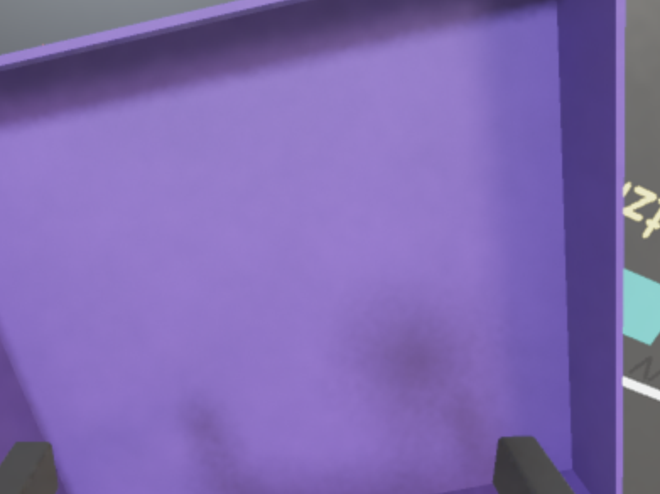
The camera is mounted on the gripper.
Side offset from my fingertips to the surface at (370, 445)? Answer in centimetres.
Just about 4.5 centimetres right.
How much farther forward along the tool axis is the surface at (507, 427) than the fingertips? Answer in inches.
Around 4.6 inches to go.
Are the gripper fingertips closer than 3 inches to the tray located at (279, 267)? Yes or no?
no
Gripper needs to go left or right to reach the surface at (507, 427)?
Right, I think.
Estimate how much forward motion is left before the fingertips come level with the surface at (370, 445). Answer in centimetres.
Still 11.7 centimetres.
